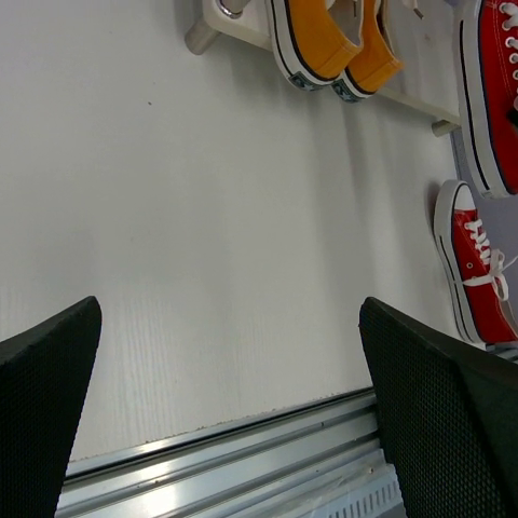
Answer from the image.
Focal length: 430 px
Input: If the image is cropped to the columns between its left edge and the red shoe located at x=510, y=65's center, is the orange canvas shoe located at x=311, y=48's center inside the crop?
a: yes
b: no
Output: a
Input: Quick one: tapping the red shoe located at x=510, y=65 to move it nearer the orange canvas shoe located at x=311, y=48. left or right side, as seen in the image?
a: left
b: right
Output: b
